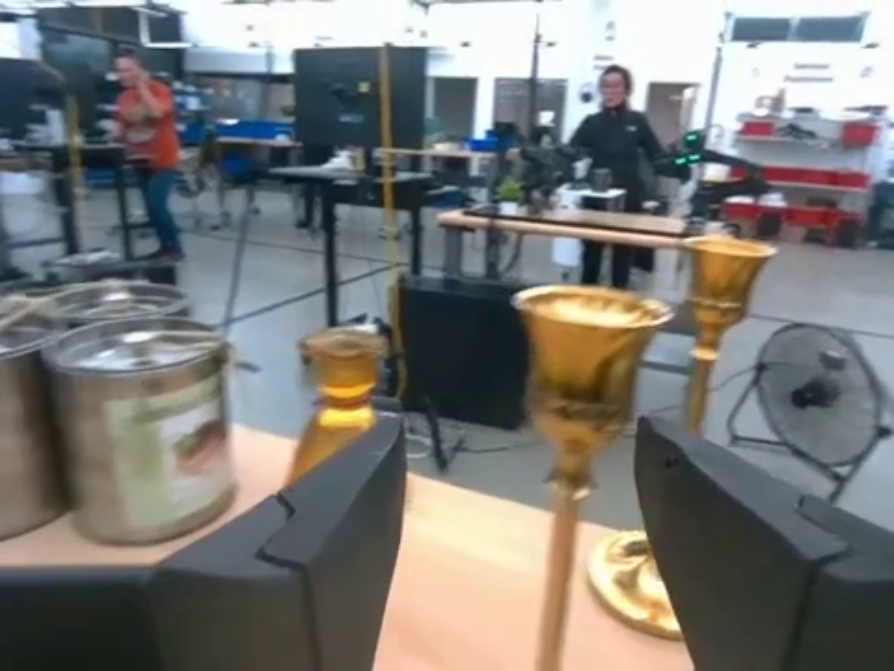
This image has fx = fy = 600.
Query: Where does the silvery cylinder at pixel (135, 366) sit laterally compared with the fingertips? Roughly is fine.
Result: left by 6 inches
Query: Approach-axis distance from fingertips to the brass stem at pixel (561, 547), please. Roughly is fine.
Result: 2 inches
Query: Along the gripper's axis, how far is the silvery cylinder at pixel (135, 366) ahead of the jaws? Roughly is fine.
Result: 6 inches
